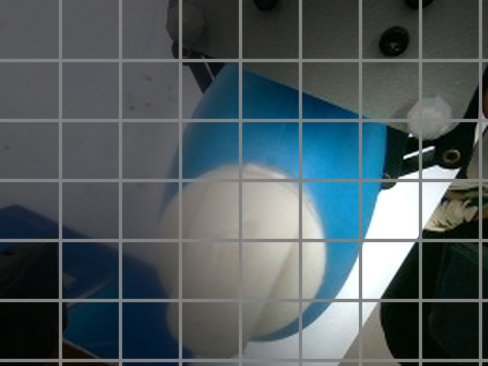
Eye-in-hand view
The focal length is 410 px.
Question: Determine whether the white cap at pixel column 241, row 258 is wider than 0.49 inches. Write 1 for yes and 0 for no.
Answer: 1

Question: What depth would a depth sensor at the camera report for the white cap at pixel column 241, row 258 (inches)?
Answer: 2.2 inches

